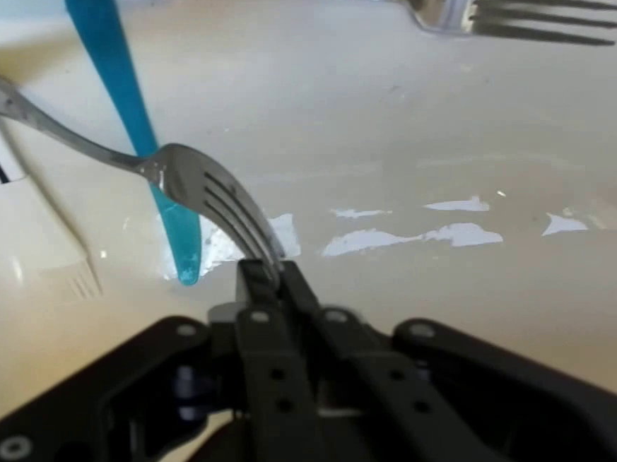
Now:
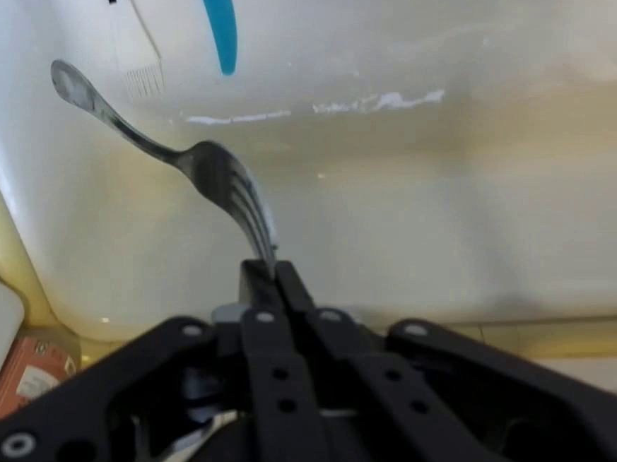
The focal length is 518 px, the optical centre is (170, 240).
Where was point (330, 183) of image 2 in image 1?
hidden
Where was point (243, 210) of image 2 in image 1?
moved
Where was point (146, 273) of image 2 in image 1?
out of view
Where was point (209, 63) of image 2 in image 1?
[157, 262]
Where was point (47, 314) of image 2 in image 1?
out of view
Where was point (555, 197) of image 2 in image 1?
out of view
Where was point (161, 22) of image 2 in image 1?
[85, 206]
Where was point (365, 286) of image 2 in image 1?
out of view
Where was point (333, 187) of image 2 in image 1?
hidden
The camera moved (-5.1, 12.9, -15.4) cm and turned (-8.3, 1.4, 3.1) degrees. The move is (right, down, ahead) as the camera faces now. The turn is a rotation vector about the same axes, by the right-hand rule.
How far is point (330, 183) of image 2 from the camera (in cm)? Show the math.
Match in image 1: hidden, so can't triangulate
Depth ≈ 50.0 cm
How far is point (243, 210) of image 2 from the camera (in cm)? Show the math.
Match in image 1: it moved, so can't triangulate
Depth ≈ 17.9 cm
